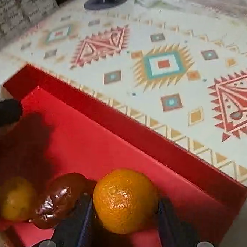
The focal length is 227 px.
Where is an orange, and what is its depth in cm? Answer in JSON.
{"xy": [125, 205], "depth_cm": 10.7}
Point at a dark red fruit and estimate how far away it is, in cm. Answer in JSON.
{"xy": [61, 200], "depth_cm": 13.1}
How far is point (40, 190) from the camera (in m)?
0.168
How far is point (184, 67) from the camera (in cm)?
21.9
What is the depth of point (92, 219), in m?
0.106
